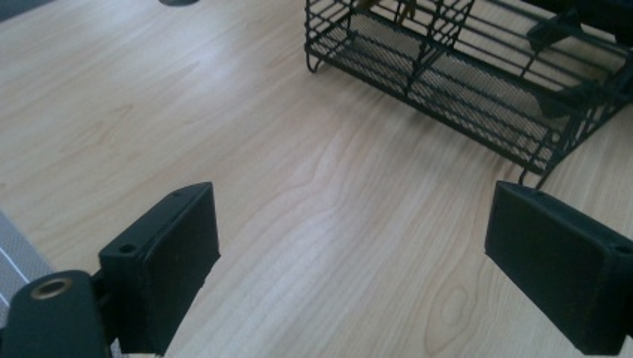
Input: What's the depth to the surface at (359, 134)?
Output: 0.256 meters
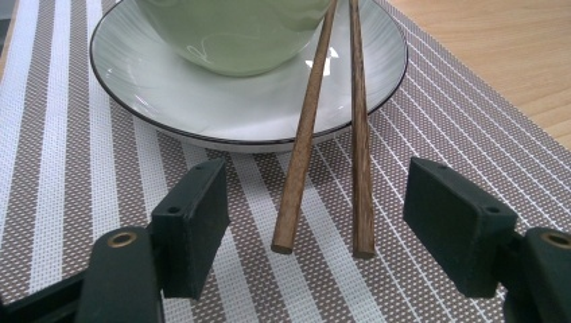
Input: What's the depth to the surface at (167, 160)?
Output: 0.152 meters
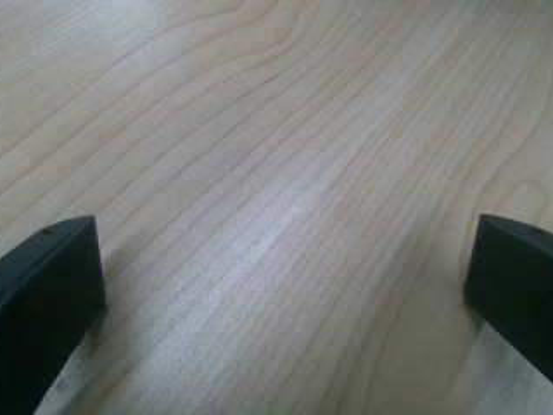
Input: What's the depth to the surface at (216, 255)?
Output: 0.100 meters
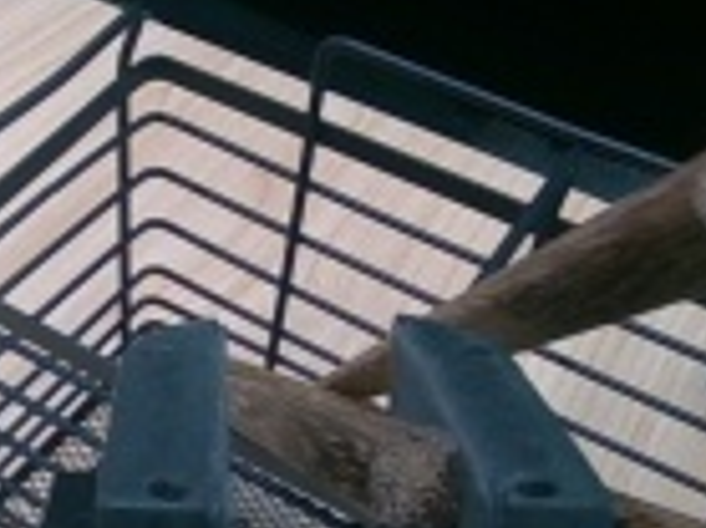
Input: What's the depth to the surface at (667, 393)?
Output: 0.380 meters
